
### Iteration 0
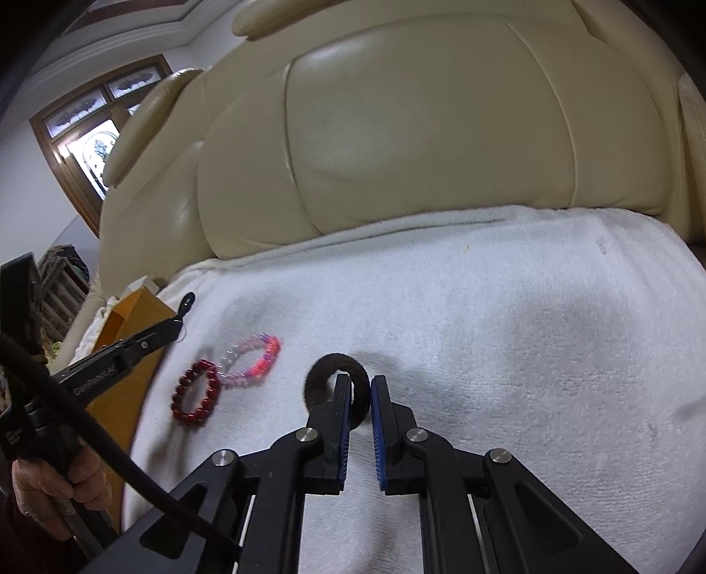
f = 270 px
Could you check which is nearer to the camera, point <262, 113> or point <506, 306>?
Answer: Point <506, 306>, it seems.

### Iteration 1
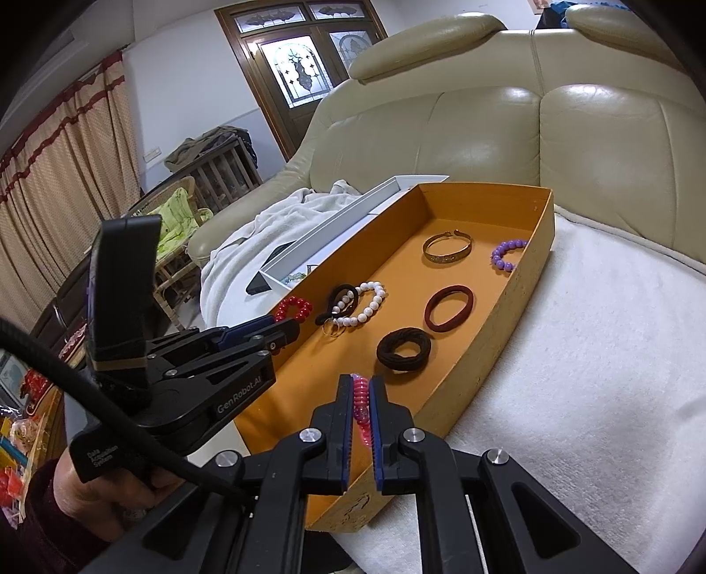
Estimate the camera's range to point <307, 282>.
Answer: 0.296 m or so.
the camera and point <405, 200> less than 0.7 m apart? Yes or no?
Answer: yes

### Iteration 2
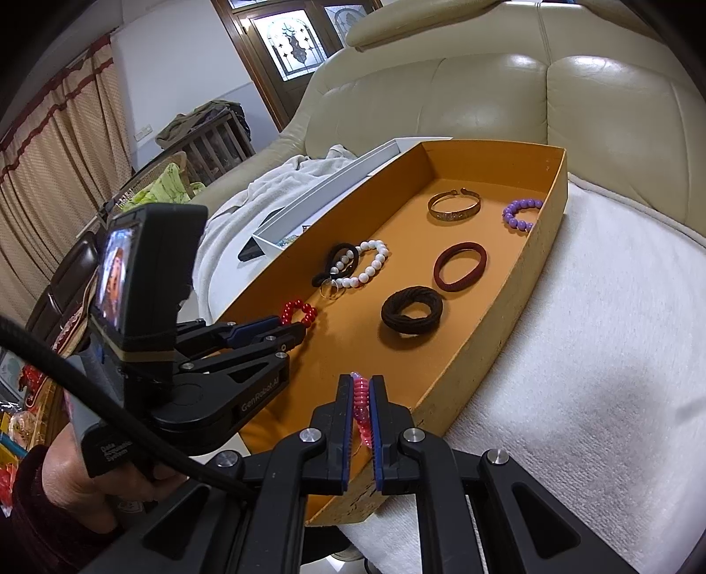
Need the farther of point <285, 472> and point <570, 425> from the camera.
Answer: That's point <570, 425>.
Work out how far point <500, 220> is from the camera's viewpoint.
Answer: I'd estimate 0.238 m.
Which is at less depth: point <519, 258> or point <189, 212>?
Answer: Point <189, 212>, it seems.
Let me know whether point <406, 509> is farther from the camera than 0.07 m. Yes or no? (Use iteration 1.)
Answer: yes
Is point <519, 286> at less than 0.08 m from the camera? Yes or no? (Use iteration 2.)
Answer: no
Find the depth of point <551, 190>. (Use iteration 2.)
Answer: 0.152 m from the camera.
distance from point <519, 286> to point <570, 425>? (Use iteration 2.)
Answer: Straight line: 0.092 m.
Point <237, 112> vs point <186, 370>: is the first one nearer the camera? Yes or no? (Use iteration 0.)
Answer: no
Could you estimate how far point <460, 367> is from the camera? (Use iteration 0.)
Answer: Its depth is about 0.139 m.
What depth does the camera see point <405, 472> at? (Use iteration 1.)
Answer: 0.069 m or so.
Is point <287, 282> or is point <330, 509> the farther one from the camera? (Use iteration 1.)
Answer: Point <287, 282> is farther.
